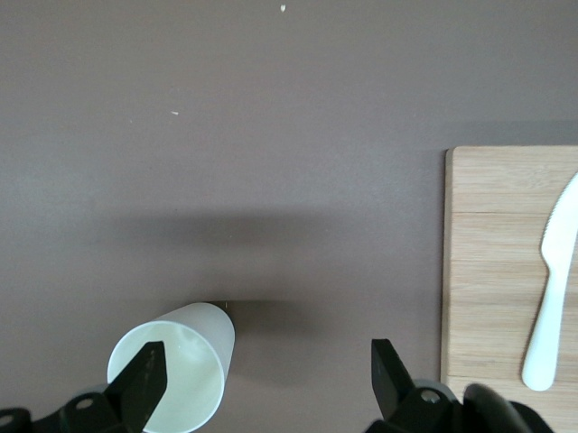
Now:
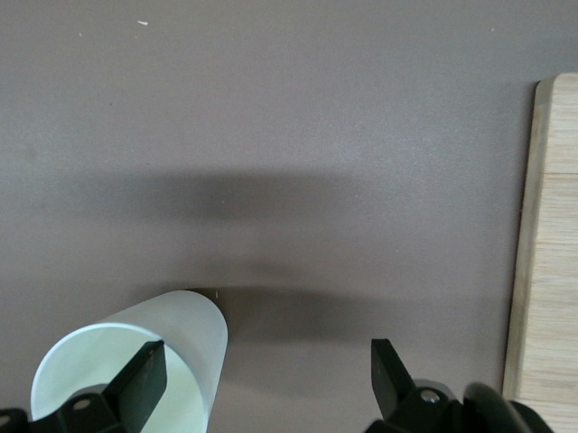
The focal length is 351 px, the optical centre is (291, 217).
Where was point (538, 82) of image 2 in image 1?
[447, 150]
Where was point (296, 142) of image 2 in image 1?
[283, 193]
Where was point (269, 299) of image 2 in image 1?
[265, 308]
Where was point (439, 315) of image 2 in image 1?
[390, 316]
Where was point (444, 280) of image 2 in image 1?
[392, 289]
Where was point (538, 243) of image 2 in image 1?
[453, 260]
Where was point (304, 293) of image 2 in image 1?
[291, 302]
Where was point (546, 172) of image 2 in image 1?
[454, 211]
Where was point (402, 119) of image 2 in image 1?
[356, 176]
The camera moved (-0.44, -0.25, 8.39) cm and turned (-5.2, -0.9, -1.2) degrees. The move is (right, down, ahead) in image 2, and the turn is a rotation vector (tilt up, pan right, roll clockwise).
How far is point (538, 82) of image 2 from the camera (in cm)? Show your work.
In image 1: (447, 150)
Lens distortion: small
Corrected for the turn = (447, 150) rotated by (5.2, 0.9, 1.2) degrees = (459, 119)
Shift in x = 459 - 538 = -79 px
Pixels from centre = 459 - 291 = 168 px
Depth = (focal length · move right - pixels from centre · move ahead) / shift = (351 · (-0.44) - 168 · 8.39) / (-79) = (-154.44 - 1409.52) / (-79) = -1563.96 / (-79) = 19.8 cm
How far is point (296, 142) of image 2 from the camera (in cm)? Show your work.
In image 1: (283, 193)
Lens distortion: small
Corrected for the turn = (283, 193) rotated by (5.2, 0.9, 1.2) degrees = (289, 161)
Shift in y = 161 - 142 = 19 px
Pixels from centre = 161 - 217 = -56 px
Depth = (focal length · move down - pixels from centre · move ahead) / shift = (351 · (-0.25) - (-56) · 8.39) / 19 = (-87.75 - (-469.84)) / 19 = 382.09 / 19 = 20.1 cm
